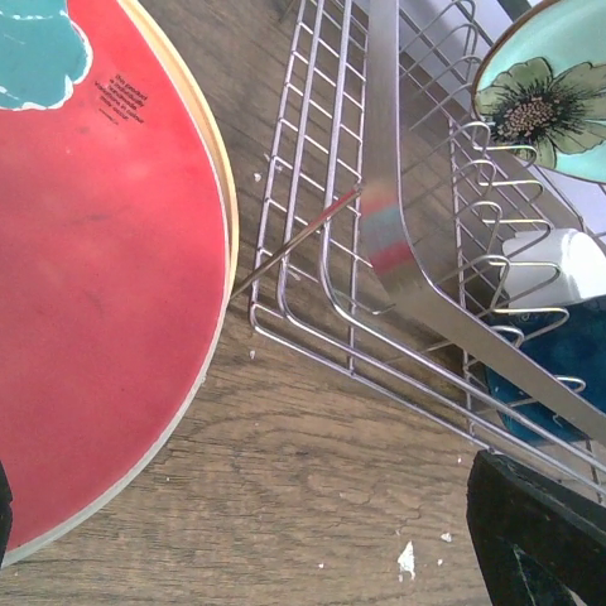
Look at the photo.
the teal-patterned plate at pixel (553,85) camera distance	26.4 cm.
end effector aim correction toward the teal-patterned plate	17.2 cm right; 6.9 cm up.
